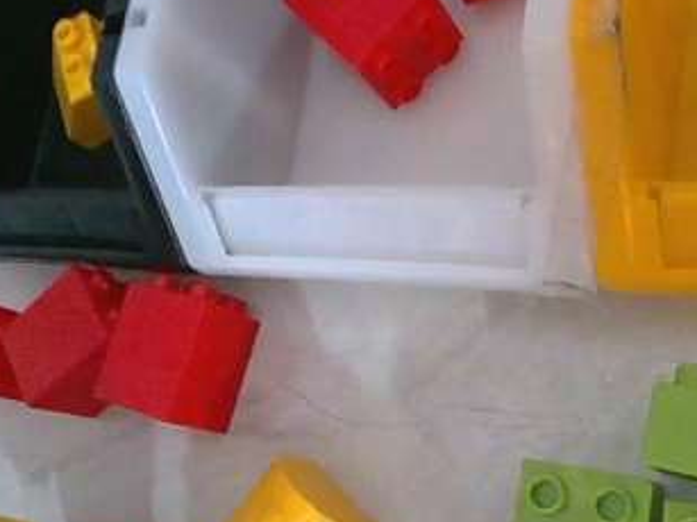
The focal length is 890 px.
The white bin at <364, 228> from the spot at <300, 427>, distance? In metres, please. 0.074
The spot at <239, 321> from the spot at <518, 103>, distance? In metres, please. 0.108
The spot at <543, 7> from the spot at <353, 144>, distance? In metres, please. 0.113
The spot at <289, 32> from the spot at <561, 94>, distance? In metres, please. 0.131
